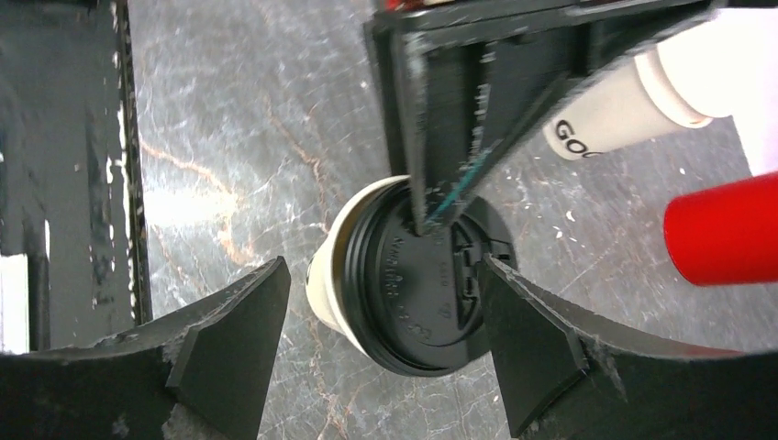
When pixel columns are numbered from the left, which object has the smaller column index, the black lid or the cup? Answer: the black lid
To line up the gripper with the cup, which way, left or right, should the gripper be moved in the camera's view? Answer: right
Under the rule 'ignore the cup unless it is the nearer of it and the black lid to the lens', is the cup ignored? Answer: yes
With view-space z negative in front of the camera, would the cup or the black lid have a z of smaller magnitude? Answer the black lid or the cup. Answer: the black lid
